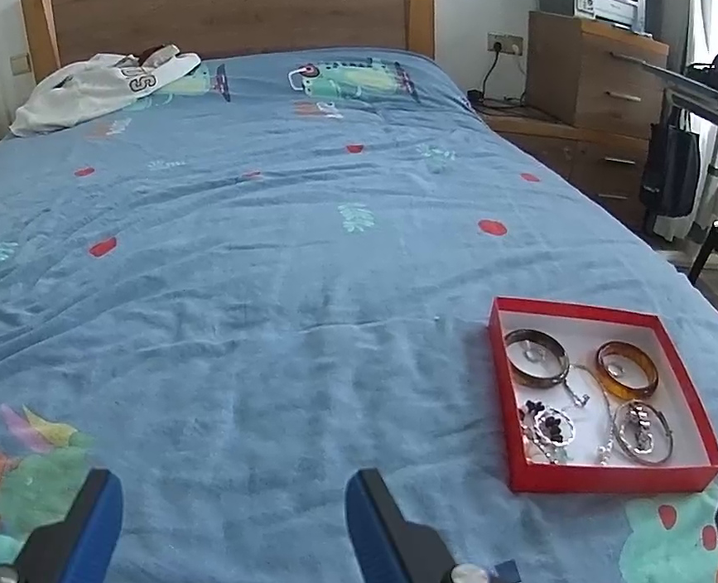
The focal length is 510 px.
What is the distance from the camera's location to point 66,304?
0.51 meters

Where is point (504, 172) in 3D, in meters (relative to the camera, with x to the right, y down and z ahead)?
(0.299, -0.238, 0.978)

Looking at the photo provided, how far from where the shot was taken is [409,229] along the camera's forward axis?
70.5cm

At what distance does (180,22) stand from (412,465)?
181.6 cm

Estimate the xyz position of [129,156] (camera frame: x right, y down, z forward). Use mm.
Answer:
(-468, -298, 971)

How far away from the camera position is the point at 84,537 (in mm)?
78

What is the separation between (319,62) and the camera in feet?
4.95

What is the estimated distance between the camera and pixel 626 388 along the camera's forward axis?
0.45 meters

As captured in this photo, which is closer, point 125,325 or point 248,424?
point 248,424

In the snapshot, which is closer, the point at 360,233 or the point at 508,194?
the point at 360,233

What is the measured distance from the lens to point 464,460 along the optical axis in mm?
375

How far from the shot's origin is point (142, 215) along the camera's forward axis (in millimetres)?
695

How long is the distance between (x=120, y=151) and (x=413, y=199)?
65.1 cm

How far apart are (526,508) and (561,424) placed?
3.98 inches

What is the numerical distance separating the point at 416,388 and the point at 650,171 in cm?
175.0

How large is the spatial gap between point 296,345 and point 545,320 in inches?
10.31

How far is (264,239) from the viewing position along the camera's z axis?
0.65m

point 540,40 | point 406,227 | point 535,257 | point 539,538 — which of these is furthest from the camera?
point 540,40

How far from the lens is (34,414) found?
1.221 ft

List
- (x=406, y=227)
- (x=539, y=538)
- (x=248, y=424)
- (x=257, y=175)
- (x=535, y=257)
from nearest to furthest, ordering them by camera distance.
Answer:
(x=539, y=538)
(x=248, y=424)
(x=535, y=257)
(x=406, y=227)
(x=257, y=175)

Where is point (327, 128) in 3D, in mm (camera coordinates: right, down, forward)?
(-59, -372, 1126)

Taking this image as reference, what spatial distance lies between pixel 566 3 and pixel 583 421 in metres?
1.87

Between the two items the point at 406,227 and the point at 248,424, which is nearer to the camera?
the point at 248,424
